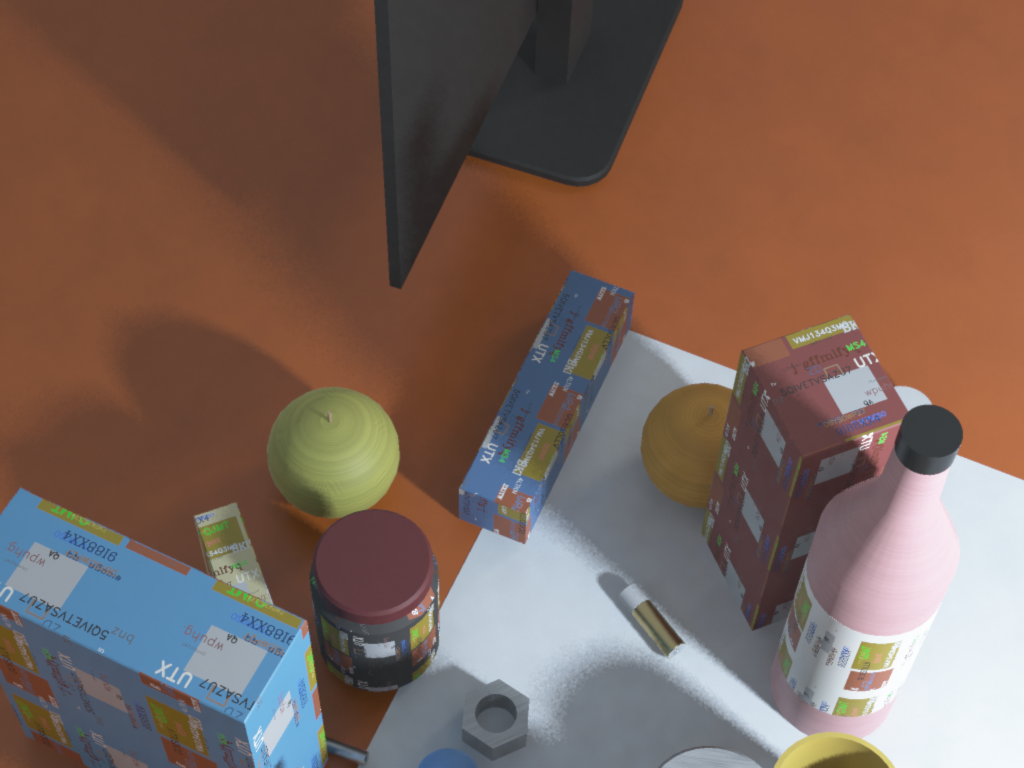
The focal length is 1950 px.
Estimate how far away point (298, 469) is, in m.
1.196
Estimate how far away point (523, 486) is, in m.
1.218
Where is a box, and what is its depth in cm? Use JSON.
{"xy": [794, 456], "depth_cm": 104.3}
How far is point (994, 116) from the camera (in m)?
1.442
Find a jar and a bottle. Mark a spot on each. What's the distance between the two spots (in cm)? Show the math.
Jar: pixel (376, 600), depth: about 110.2 cm
Bottle: pixel (871, 586), depth: about 101.3 cm
Offset in the image plane: about 26.4 cm
Depth offset = 110.2 - 101.3 = 8.9 cm
Total distance = sqrt(offset in the image plane^2 + depth offset^2) = sqrt(26.4^2 + 8.9^2) = 27.9 cm
